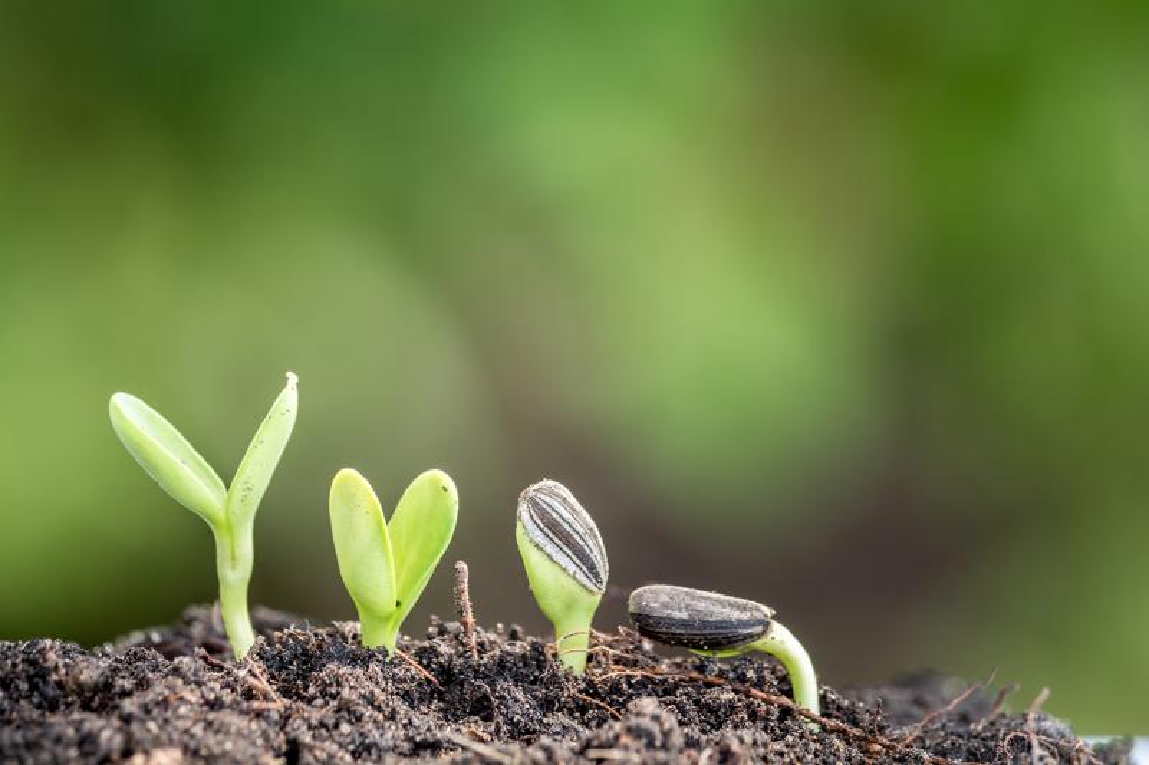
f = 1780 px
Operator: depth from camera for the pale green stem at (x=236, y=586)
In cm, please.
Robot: 16.5 cm
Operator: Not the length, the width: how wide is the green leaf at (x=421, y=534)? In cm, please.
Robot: 0.6 cm
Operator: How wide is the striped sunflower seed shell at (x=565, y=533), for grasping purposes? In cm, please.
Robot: 0.5 cm
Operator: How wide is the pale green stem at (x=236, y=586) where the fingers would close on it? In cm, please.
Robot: 0.3 cm
